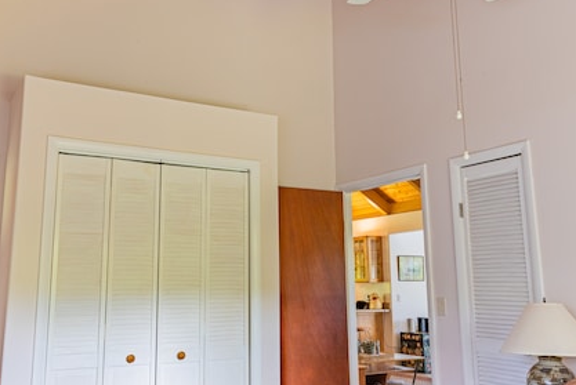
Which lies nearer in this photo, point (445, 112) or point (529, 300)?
point (529, 300)

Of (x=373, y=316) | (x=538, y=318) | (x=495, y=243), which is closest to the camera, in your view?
(x=538, y=318)

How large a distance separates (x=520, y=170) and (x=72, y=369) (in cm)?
273

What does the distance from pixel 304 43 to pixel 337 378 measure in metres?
2.69

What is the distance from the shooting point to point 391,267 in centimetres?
911

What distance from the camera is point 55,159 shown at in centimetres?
321

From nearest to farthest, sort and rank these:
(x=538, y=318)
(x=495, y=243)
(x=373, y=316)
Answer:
(x=538, y=318) < (x=495, y=243) < (x=373, y=316)

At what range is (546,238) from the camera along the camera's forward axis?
3110mm

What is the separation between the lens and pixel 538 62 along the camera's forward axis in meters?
3.24

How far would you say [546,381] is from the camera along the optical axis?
9.04 ft

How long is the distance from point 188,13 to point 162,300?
2142 mm

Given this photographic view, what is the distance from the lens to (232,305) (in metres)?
3.74

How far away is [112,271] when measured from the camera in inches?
130

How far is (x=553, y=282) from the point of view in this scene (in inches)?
121

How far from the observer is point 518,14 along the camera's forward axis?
336cm

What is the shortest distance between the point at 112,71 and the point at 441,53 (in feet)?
7.33

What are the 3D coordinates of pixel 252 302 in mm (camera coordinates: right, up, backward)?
(-242, -733, -3799)

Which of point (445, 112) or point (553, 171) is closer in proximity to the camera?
point (553, 171)

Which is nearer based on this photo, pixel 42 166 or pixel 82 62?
pixel 42 166

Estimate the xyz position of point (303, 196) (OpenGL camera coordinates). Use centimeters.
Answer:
(11, -3, -443)

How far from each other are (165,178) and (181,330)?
0.95 m

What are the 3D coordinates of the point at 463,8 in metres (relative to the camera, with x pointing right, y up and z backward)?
(1.13, 1.19, -3.71)

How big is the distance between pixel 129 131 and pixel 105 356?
4.37ft
